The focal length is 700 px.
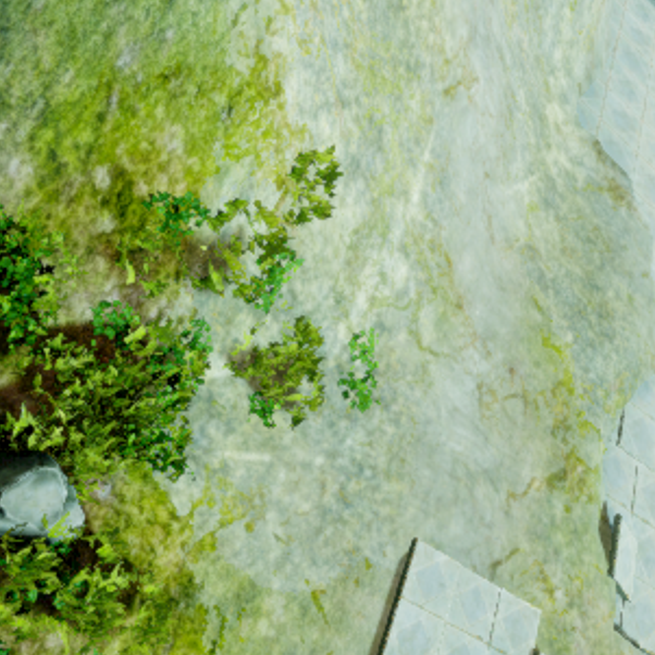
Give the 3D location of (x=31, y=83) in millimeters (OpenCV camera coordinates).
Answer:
(-2715, -2307, 6898)

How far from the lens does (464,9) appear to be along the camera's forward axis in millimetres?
11083

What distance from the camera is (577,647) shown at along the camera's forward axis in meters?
10.4

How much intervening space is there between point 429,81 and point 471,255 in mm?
2982

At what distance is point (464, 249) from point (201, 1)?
6.30 m

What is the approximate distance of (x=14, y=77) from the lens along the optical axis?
22.4ft

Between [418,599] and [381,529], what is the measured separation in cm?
101

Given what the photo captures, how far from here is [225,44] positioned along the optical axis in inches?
285

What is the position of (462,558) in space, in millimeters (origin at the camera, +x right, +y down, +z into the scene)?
(1990, 3290, 9935)

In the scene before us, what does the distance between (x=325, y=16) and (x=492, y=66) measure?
5202mm

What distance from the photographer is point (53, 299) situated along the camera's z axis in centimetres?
757

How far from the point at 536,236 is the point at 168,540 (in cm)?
908

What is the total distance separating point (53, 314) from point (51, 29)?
2.76 metres

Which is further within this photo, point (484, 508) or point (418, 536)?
point (484, 508)

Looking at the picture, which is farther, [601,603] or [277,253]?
[601,603]

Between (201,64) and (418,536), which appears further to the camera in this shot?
(418,536)

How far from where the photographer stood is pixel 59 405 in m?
7.18

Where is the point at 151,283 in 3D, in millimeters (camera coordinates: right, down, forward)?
(-1927, -514, 8218)

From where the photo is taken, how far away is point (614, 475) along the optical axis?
12786 mm

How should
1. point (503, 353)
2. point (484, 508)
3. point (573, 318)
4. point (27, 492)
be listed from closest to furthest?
point (27, 492), point (484, 508), point (503, 353), point (573, 318)

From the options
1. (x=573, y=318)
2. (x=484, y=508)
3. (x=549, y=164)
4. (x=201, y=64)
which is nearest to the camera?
(x=201, y=64)

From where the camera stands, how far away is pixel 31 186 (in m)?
7.42

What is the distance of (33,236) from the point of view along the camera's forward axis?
7605mm
